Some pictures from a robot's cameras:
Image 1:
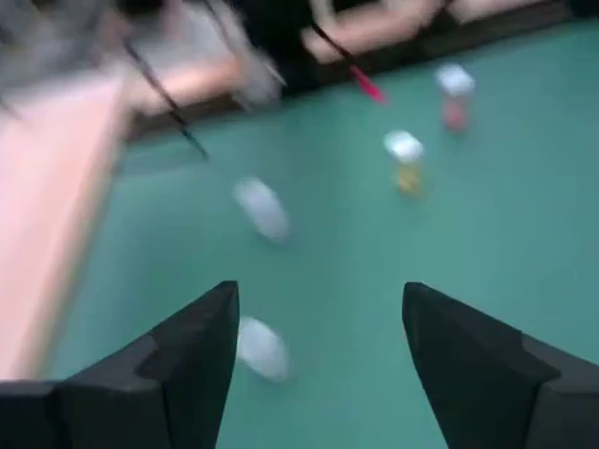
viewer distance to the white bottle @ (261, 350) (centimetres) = 34
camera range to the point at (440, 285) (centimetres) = 37
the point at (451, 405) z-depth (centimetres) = 8
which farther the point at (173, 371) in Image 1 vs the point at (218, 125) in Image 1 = point at (218, 125) in Image 1
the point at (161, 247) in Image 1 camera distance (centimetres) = 49
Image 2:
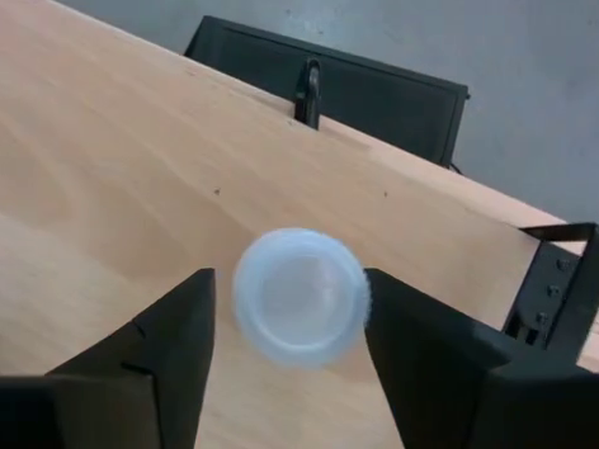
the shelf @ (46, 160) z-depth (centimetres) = 14
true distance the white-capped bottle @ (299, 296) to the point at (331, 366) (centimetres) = 7
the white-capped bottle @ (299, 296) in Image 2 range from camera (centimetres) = 10
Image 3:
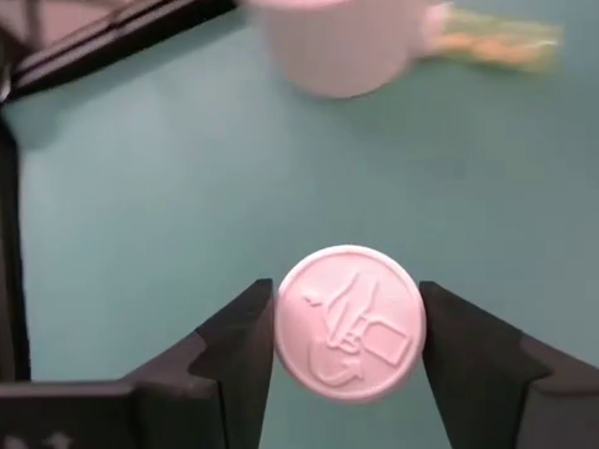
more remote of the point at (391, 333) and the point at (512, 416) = point at (391, 333)
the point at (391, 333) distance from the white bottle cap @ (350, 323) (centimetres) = 1
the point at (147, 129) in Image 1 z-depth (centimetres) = 62
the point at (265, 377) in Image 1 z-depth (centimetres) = 36
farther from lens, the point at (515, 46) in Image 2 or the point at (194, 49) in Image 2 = point at (515, 46) in Image 2
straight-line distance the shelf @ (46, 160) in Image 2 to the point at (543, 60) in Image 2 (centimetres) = 141
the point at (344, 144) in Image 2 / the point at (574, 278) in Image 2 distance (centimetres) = 9
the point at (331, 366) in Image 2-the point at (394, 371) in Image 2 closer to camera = point at (394, 371) in Image 2
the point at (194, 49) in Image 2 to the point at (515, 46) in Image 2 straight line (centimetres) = 97
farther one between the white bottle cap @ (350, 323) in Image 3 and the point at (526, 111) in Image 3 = point at (526, 111) in Image 3
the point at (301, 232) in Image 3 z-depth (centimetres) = 23
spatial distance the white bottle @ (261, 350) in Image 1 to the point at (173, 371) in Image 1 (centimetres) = 29
